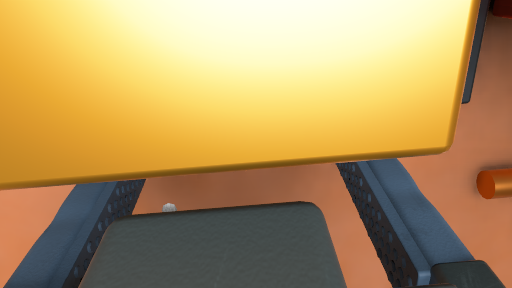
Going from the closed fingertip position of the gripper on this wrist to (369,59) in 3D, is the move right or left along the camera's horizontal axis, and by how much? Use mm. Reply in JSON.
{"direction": "right", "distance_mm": 20}

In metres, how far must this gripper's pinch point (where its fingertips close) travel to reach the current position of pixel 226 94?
0.129

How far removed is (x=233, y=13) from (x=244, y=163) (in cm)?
1.7

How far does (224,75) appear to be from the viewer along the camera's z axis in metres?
0.038

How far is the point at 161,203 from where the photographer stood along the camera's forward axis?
0.200 metres

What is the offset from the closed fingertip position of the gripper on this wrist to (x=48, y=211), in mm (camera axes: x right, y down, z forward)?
(-110, 47, 31)

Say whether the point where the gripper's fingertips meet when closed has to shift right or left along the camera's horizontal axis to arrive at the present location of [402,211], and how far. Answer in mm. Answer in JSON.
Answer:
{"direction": "right", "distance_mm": 47}

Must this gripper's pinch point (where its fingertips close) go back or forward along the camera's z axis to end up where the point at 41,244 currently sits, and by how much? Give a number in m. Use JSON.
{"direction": "back", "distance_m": 0.076}

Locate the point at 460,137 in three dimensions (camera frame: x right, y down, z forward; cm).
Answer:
(11.1, -0.4, 18.9)

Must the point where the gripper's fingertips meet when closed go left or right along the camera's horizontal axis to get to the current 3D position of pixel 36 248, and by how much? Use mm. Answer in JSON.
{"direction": "left", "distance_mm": 49}

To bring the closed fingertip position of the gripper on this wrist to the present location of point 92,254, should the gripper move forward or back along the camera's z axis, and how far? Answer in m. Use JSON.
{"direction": "back", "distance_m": 0.072}

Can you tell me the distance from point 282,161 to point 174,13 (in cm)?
2.1

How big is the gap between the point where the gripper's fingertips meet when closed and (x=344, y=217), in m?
0.090

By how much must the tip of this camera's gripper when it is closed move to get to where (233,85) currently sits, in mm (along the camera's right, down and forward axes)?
(6, 2, -129)

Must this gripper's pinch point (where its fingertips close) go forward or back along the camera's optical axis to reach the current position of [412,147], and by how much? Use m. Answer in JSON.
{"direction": "back", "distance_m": 0.125}

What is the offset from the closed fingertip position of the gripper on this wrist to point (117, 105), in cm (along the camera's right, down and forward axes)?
(-0.8, 0.4, -12.9)

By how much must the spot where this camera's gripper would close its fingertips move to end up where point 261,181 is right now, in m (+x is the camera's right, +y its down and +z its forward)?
(0.011, 0.030, 0.028)

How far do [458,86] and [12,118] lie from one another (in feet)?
0.167

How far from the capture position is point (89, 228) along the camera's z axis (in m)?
0.098

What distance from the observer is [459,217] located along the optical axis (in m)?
0.212
